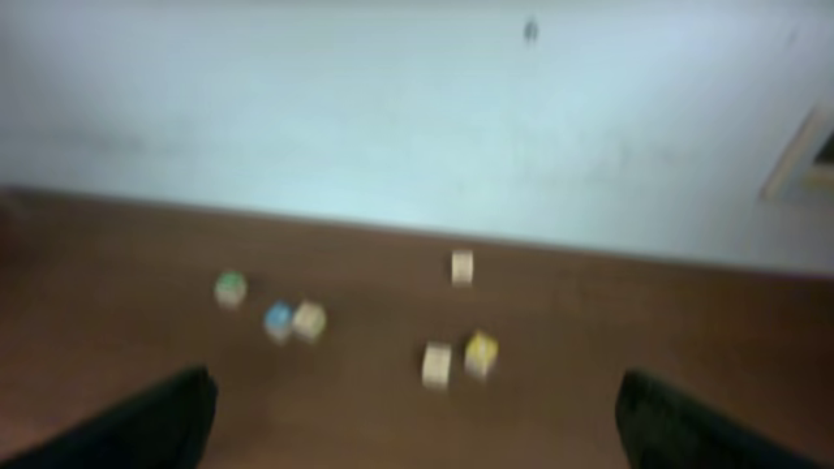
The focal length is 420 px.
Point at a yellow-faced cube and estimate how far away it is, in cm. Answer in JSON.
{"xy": [482, 347], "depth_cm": 52.6}
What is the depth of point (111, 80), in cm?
66.7
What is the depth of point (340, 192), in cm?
72.6
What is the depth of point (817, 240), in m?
0.617
